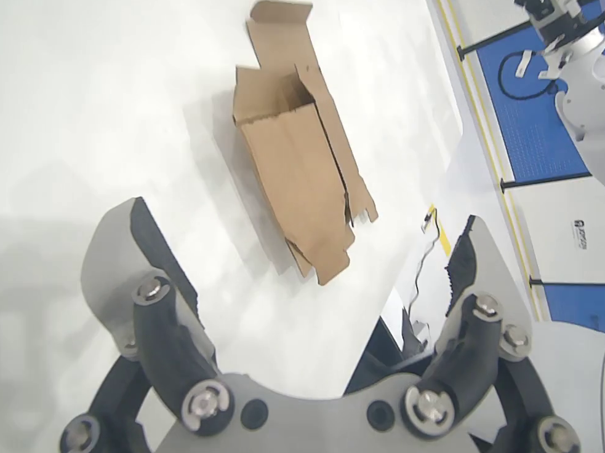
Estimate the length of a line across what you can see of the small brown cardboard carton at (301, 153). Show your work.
Physical size ≈ 22.9 cm
Opposite edges: (254, 4), (339, 272)
Apparent size = √((339 - 254)² + (272 - 4)²) = 281 px
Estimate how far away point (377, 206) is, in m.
0.361
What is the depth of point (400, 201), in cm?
40.9
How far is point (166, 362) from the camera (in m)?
0.066
